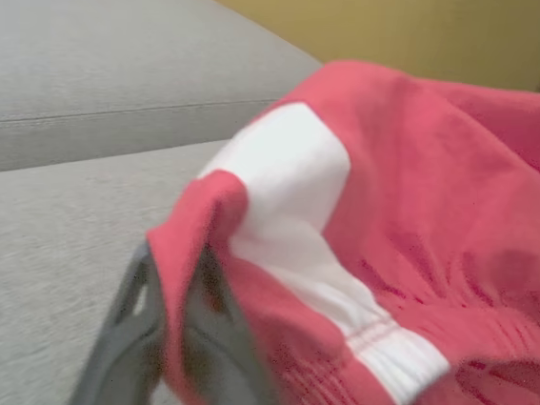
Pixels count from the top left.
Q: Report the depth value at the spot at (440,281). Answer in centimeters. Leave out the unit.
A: 15.4
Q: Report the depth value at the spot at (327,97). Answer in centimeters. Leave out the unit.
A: 12.9
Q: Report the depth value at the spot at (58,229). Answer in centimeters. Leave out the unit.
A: 19.8
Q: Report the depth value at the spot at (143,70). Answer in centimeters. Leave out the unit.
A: 45.9
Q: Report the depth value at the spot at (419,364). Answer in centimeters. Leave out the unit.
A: 10.9
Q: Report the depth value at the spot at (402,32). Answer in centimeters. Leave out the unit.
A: 64.8
